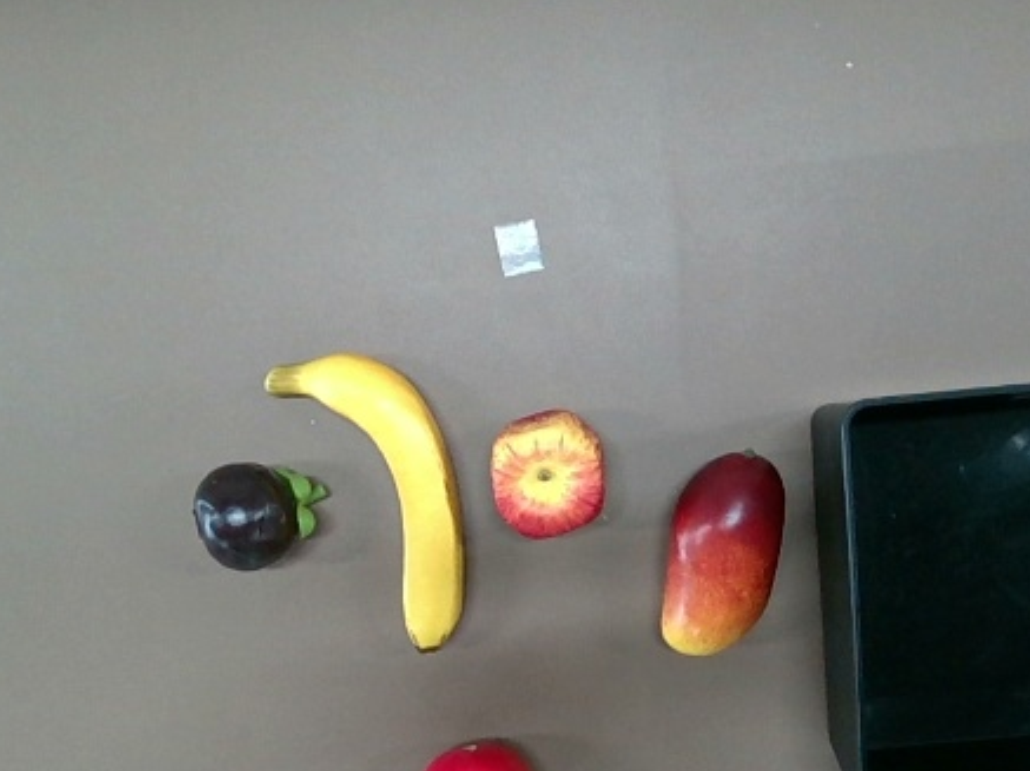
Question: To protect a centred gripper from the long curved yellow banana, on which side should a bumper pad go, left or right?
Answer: left

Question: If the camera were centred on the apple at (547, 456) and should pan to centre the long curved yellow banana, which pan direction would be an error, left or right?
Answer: right

